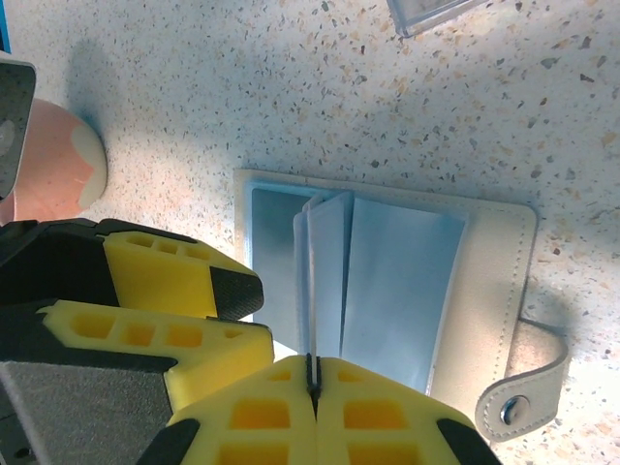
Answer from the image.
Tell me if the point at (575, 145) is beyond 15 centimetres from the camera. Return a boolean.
false

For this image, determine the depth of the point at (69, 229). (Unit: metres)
0.139 metres

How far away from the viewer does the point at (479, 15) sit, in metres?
0.129 metres

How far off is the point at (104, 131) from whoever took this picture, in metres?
0.343 metres

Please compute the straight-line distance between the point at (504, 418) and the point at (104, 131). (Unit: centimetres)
36.9 centimetres

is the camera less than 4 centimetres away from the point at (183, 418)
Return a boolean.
false

